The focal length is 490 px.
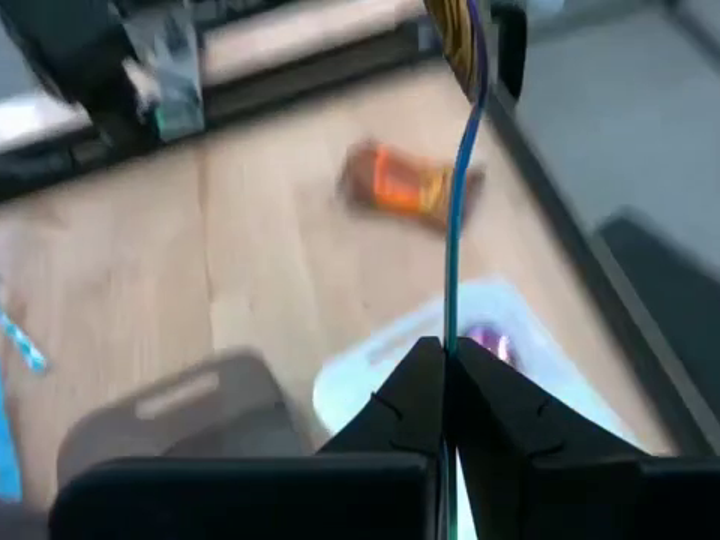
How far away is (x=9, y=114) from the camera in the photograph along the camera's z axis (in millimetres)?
640

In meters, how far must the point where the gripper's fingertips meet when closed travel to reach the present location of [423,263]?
0.30

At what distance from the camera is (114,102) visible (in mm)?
509

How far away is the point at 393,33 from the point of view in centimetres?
54.8

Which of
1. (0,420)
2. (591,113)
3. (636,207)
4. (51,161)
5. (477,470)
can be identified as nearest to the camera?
(477,470)

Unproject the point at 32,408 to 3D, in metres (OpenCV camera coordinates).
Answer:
(-0.273, 0.116, 0.422)

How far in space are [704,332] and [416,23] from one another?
58.8 centimetres

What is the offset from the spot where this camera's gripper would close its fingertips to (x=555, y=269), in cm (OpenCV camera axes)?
(13.9, -2.0, 27.0)

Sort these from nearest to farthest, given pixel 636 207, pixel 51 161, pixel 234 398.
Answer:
pixel 234 398 → pixel 51 161 → pixel 636 207

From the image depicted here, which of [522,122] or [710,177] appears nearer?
[522,122]

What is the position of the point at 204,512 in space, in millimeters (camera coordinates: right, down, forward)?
(-11, 18, 36)

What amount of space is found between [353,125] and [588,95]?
55.93 inches

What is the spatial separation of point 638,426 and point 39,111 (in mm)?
728

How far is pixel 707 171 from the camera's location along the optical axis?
1.36m

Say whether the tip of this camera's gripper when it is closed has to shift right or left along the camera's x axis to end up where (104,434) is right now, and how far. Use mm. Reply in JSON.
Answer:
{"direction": "left", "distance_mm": 184}

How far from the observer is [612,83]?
1608 millimetres

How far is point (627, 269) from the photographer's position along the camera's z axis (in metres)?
0.74

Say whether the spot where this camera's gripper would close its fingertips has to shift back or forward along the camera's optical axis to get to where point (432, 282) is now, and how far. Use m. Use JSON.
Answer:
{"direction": "forward", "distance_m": 0.290}

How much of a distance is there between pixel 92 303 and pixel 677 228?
4.641 ft

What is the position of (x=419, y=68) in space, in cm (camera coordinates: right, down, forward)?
(6.7, -22.5, 53.5)

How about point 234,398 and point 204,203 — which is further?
point 204,203

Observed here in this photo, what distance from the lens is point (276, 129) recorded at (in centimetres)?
53.2

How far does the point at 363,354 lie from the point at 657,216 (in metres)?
1.34

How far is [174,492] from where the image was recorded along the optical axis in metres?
0.04

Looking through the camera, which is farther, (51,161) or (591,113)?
(591,113)

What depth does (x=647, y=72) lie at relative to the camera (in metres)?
1.60

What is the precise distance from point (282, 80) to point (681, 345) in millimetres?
651
